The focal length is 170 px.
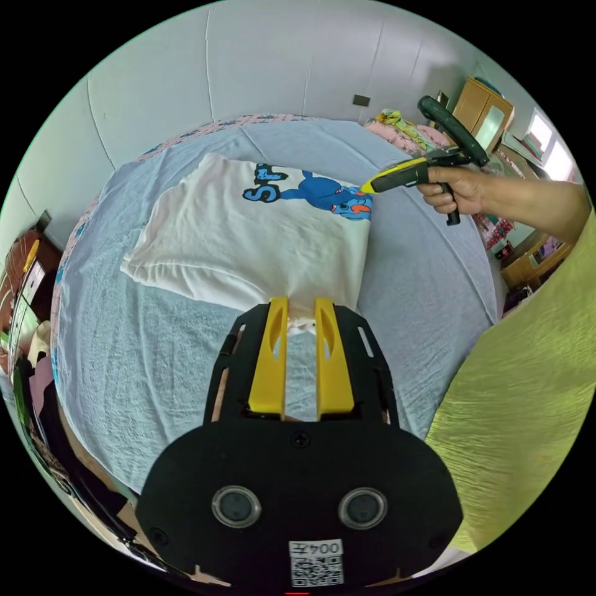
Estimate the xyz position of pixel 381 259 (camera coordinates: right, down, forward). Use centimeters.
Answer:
(12.6, -6.8, 24.8)

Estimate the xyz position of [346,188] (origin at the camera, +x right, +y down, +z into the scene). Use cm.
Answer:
(8.8, -21.9, 28.4)

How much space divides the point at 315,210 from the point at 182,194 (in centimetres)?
25.9

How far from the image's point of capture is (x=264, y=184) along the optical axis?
277 mm

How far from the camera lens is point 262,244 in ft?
0.733

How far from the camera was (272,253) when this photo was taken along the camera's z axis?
218 mm

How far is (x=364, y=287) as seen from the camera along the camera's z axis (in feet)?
0.744

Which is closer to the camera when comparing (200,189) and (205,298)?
(205,298)

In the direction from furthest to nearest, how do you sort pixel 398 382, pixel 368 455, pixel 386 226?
1. pixel 386 226
2. pixel 398 382
3. pixel 368 455

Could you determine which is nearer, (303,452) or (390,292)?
(303,452)

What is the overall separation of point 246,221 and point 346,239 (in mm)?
149

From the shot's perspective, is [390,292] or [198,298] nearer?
[198,298]

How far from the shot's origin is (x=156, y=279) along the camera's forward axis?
185 mm

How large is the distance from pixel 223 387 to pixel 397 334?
213 mm

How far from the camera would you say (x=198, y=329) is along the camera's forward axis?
0.620 feet

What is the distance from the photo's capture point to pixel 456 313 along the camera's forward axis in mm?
226

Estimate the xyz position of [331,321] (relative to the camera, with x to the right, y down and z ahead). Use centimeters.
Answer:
(1.9, 1.0, 10.0)

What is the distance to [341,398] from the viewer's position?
0.063m

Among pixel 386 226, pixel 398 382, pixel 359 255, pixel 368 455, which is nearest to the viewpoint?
pixel 368 455

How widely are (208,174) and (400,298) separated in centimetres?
40.7

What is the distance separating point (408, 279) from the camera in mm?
240

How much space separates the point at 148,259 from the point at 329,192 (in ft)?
1.051

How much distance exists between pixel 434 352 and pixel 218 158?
1.743 ft
